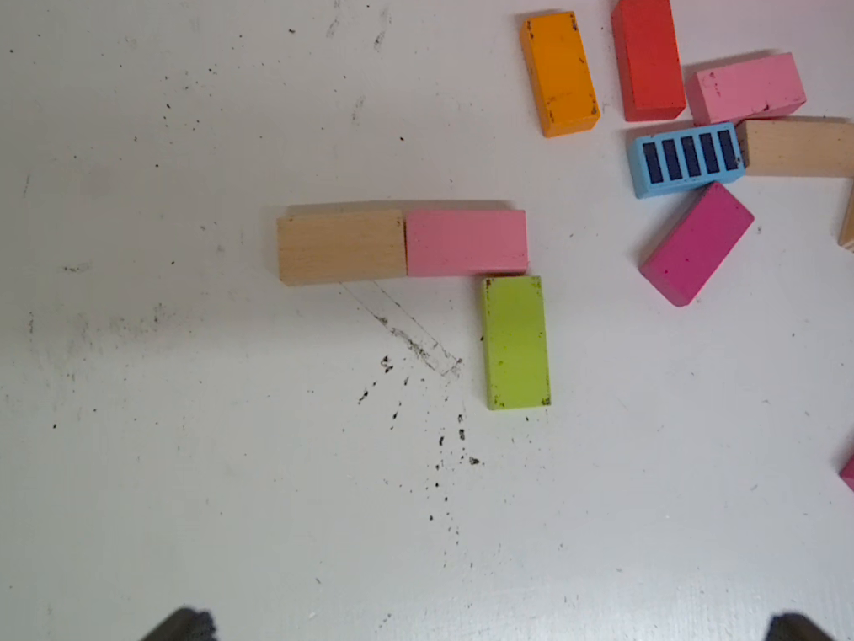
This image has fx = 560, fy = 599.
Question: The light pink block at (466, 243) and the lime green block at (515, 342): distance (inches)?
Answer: 2.0 inches.

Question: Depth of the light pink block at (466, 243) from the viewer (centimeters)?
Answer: 27.4 centimeters.

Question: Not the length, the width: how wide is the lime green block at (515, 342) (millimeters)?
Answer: 31 millimeters.

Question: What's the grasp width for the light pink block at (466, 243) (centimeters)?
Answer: 3.1 centimeters.

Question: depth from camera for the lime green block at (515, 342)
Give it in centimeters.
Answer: 27.0 centimeters.

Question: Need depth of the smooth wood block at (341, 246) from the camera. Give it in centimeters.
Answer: 26.6 centimeters.

